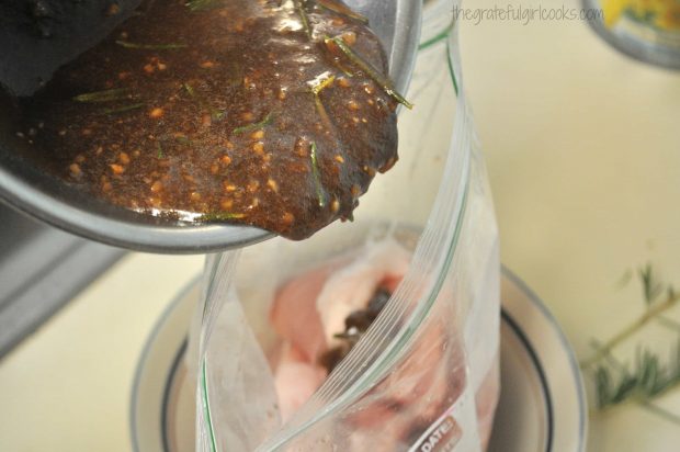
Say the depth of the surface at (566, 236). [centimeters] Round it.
42 cm
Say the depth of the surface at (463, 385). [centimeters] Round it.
33 cm
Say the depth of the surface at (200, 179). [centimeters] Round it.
28 cm
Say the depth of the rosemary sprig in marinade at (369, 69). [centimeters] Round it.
29 cm
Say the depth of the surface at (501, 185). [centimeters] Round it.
44 cm
